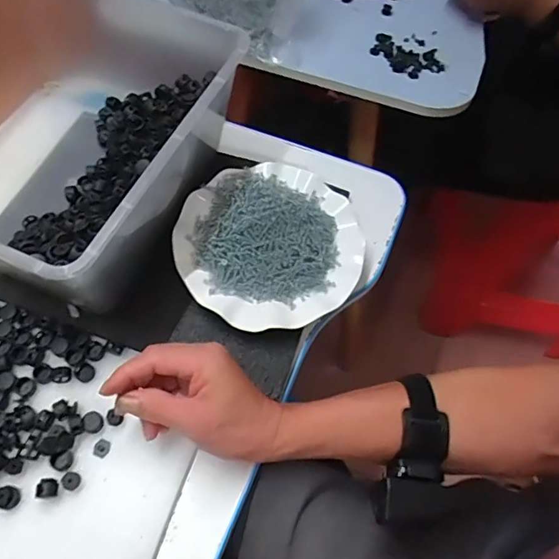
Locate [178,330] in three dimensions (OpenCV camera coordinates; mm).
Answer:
(-94, 47, 465)

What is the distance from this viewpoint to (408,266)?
1286 mm

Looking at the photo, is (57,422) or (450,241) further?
(450,241)

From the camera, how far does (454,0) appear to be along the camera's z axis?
633 mm

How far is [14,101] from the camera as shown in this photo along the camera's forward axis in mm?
573

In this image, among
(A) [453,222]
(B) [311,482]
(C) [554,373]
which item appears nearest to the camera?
(C) [554,373]

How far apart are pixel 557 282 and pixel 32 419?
1.219 m

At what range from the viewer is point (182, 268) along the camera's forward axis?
47.0 centimetres

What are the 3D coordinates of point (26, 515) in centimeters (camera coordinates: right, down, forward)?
(-19.6, 18.2, 39.4)

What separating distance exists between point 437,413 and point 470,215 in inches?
34.05

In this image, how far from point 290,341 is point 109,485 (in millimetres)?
191

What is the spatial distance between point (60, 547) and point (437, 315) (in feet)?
3.001

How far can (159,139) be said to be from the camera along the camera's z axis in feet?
1.544

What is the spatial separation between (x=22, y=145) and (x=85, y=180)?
0.105 metres

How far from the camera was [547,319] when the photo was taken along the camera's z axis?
1.052 meters

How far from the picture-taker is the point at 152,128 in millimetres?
497

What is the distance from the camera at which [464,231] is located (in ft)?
3.912

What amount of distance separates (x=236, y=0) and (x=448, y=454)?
0.552m

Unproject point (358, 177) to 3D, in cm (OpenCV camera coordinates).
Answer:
(9.1, -11.9, 57.1)

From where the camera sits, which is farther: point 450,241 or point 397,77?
point 450,241

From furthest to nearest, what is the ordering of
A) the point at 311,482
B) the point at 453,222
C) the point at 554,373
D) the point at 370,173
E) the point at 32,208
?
the point at 453,222 > the point at 370,173 > the point at 32,208 > the point at 311,482 > the point at 554,373

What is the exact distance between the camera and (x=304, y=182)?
53.1 centimetres

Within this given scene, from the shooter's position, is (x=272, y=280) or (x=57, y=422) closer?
(x=57, y=422)
